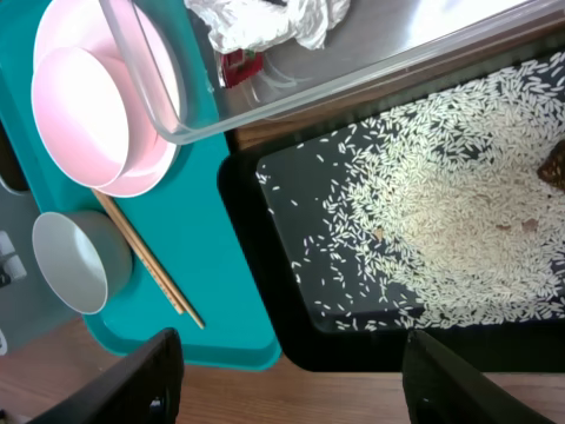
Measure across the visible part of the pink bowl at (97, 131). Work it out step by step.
Real size ≈ 12.4 cm
Opposite edges: (58, 48), (118, 177)
Apparent size = √((118 - 58)² + (177 - 48)²) = 142 px
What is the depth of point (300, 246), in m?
0.323
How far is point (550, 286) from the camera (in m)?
0.246
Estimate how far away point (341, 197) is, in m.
0.292
